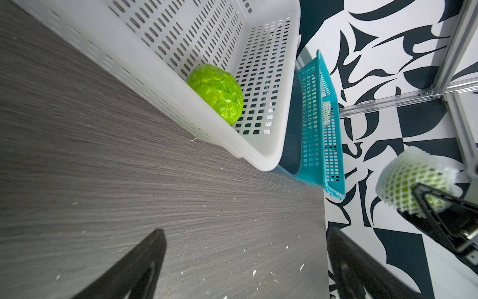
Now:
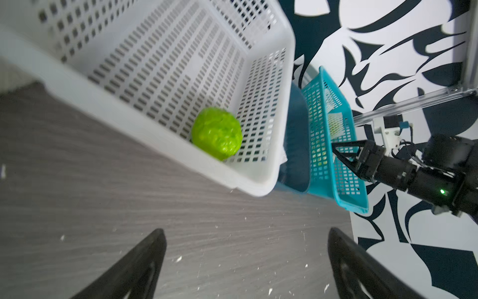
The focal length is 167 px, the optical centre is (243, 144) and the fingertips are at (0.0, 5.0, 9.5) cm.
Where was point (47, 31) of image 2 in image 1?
out of view
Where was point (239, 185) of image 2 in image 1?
[247, 155]
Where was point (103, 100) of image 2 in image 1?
out of view
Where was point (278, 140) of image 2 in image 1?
[284, 112]
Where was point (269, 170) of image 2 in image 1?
[274, 144]
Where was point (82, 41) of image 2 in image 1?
out of view
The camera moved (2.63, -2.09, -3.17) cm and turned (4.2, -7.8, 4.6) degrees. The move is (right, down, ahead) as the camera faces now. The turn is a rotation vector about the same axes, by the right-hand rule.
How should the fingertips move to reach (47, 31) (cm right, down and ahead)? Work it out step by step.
Same point in image 1: out of view, so can't triangulate
Depth by eye ≈ 13.1 cm
Right of the camera ≈ -15.4 cm
Down from the camera ≈ -8.2 cm
From the fingertips = (right, down, depth) - fingertips = (-15.4, -8.2, 13.1) - (0.0, 5.0, 9.5) = (-15.4, -13.2, 3.6) cm
Between the fingers? no
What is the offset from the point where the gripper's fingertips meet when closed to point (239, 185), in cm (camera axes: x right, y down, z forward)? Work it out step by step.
Same point in image 1: (247, 155)
Lens distortion: small
Without the rotation = (247, 155) rotated by (-4.2, 7.8, -4.6) degrees = (271, 166)
Parallax in x = 271 - 239 = 32 px
Pixels from centre = 271 - 243 = 28 px
Depth = (focal length · move right - pixels from centre · move ahead) / parallax = (167 · 2.63 - 28 · (-3.17)) / 32 = (439.21 - (-88.76)) / 32 = 527.97 / 32 = 16.5 cm
Right of the camera ≈ -0.4 cm
Down from the camera ≈ 3.9 cm
From the fingertips = (right, down, depth) - fingertips = (-0.4, 3.9, 16.5) - (0.0, 5.0, 9.5) = (-0.4, -1.1, 7.0) cm
Between the fingers? no
